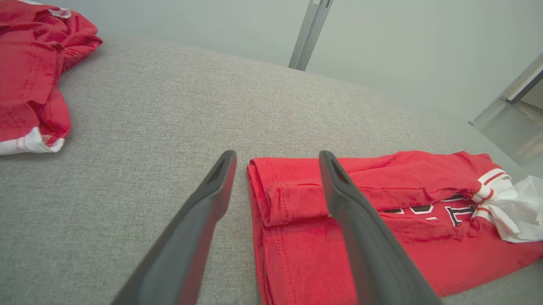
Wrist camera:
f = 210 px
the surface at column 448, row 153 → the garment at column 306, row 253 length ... 32.1 centimeters
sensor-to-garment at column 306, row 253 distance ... 15.3 centimeters
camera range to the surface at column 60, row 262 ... 11.7 centimeters
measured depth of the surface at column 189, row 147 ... 19.5 centimeters
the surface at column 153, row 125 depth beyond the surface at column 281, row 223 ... 4.8 centimeters
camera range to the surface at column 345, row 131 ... 28.4 centimeters
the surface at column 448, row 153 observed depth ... 32.6 centimeters
